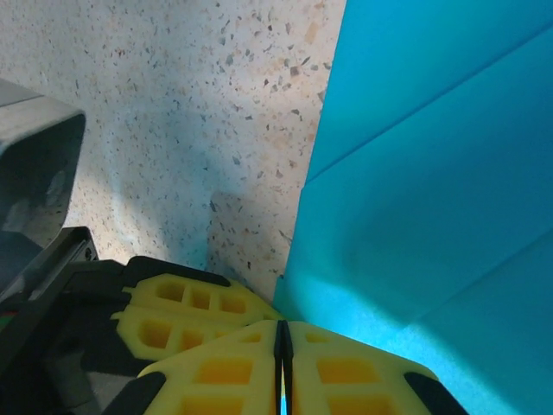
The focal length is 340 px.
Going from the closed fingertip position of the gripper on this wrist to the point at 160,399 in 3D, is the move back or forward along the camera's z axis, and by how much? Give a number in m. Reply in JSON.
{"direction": "back", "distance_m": 0.038}

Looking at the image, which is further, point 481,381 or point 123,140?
point 123,140

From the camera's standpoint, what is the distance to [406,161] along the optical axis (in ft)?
0.280

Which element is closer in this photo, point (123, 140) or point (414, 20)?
point (414, 20)

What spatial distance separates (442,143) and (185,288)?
9.7 centimetres

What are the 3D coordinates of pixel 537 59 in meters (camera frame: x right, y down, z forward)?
(0.049, -0.029, 0.064)

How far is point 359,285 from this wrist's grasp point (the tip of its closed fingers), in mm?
28

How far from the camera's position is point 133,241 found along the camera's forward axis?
208 mm

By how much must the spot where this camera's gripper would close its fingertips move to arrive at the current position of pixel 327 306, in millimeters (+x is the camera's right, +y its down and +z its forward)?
(15, -3, 21)

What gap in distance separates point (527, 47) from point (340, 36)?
0.042 m

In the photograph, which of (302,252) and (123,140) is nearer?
(302,252)

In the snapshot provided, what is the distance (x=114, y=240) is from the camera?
228 millimetres

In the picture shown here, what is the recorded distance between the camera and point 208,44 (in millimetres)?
122

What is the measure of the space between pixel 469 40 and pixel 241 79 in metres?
0.070

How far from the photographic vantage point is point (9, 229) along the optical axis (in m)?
0.082

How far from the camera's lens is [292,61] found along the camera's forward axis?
0.101 metres

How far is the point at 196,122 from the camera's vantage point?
13.8 centimetres

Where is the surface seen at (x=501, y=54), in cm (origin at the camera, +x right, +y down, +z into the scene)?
(4.5, -3.1, 6.7)

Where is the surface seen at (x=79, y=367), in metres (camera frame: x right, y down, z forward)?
(-0.055, 0.043, 0.092)

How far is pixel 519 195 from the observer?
7.1 cm

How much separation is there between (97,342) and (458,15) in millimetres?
120

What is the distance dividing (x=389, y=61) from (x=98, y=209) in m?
0.217

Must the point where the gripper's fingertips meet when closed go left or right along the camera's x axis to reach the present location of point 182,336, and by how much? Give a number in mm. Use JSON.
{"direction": "left", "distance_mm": 31}

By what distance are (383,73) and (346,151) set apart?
2.2 centimetres

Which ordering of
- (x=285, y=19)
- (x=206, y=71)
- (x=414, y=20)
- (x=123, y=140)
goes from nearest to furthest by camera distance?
(x=414, y=20)
(x=285, y=19)
(x=206, y=71)
(x=123, y=140)

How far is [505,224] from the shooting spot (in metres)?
0.074

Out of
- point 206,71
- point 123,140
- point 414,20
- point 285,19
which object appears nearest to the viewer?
point 414,20
